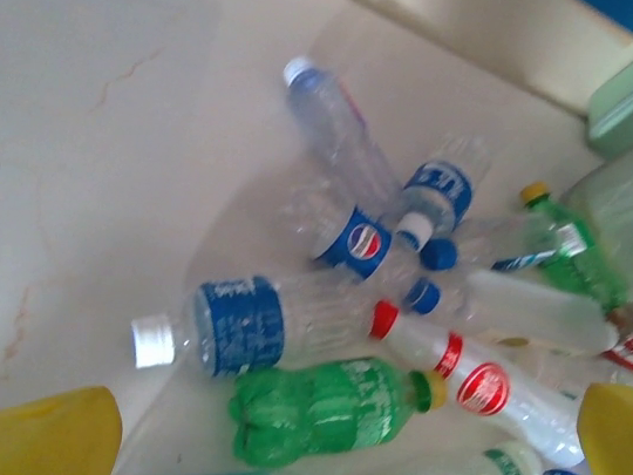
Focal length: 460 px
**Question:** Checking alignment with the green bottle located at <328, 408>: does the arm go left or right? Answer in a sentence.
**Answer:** The green bottle located at <328, 408> lies to the gripper's left.

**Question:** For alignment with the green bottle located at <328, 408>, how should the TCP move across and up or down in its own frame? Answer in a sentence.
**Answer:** To center the green bottle located at <328, 408> on the tool axis, the gripper moves 1.0 centimeters left and 15.2 centimeters down.

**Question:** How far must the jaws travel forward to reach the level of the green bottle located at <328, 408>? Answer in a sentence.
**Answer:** The forward distance from the fingertips along the gripper's axis to the green bottle located at <328, 408> is 14.6 centimeters.

